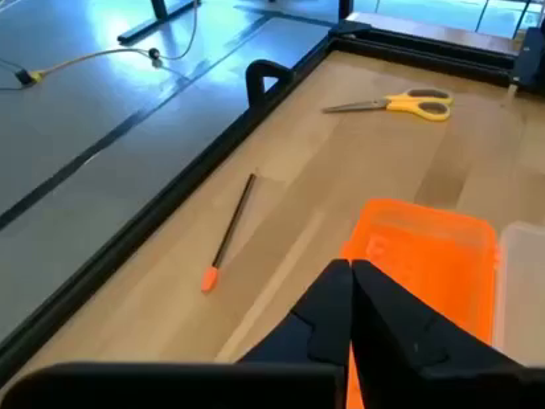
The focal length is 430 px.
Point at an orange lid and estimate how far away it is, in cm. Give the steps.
Position in the image: (431, 245)
Endpoints: (364, 209), (494, 287)
Size in pixels = √((494 - 364)² + (287 - 209)²) = 152 px
Physical size ≈ 14.5 cm
Distance = focal length × physical size / size in pixels = 430 × 14.5 / 152 = 41.0 cm
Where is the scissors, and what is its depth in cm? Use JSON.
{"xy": [426, 102], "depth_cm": 63.2}
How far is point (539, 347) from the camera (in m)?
0.362
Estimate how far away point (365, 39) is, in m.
0.767
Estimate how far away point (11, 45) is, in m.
2.736
